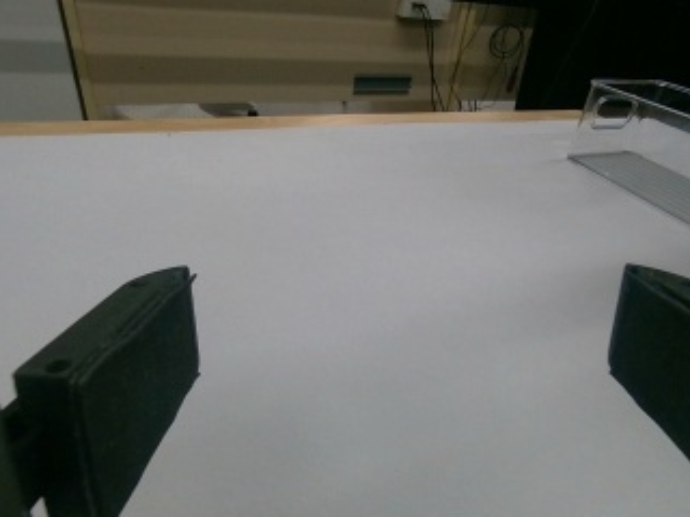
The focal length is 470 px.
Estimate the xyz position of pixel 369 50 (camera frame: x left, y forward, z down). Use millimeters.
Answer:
(-81, 1495, -669)

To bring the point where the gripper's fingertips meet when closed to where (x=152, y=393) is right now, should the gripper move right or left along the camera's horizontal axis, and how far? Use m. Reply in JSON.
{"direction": "left", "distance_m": 0.043}

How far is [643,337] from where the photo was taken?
8.7cm

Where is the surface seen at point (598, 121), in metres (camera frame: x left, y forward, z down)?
(-0.230, 0.418, -0.124)

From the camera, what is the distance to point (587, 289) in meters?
0.267

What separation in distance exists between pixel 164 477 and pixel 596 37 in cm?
148.2

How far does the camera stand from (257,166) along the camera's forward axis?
1.192 ft

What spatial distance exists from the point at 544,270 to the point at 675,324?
21.1cm

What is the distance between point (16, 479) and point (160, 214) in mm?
257

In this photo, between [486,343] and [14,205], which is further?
[14,205]

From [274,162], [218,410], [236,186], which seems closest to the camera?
[218,410]

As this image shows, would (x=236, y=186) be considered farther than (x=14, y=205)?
Yes

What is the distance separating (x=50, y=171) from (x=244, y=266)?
17.5 centimetres

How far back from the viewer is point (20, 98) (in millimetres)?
1213

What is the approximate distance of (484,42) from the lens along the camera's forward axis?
1619 millimetres

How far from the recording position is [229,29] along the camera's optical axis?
131.8cm

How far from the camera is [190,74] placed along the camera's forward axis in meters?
1.355

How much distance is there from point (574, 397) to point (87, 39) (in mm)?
1425

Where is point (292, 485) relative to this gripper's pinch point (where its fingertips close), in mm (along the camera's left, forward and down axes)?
(29, 41, 69)

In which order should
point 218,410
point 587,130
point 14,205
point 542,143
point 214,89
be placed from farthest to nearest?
1. point 214,89
2. point 542,143
3. point 587,130
4. point 14,205
5. point 218,410

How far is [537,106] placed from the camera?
4.801 feet

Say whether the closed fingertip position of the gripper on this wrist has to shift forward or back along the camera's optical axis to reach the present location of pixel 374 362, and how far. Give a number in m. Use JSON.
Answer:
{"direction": "forward", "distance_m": 0.091}

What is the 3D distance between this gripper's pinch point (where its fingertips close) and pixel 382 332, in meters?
0.112

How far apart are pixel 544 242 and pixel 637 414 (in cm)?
14.0

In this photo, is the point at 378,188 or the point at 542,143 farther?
the point at 542,143

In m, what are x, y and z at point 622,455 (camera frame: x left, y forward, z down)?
(-0.105, 0.175, 0.075)

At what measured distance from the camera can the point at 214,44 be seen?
1.326 m
